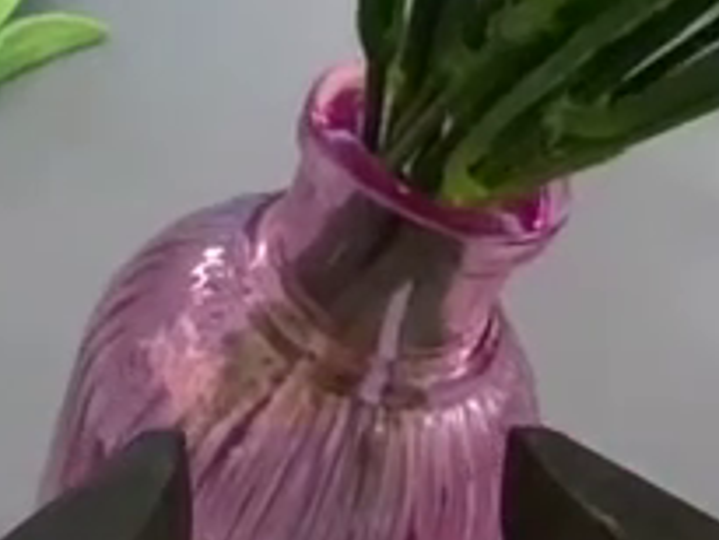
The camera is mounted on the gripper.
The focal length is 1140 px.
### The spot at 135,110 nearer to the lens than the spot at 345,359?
no

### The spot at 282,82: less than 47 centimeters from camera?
yes

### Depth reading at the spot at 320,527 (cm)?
12.7 centimeters.

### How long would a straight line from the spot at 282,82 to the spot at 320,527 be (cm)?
They're about 25.2 centimeters apart.

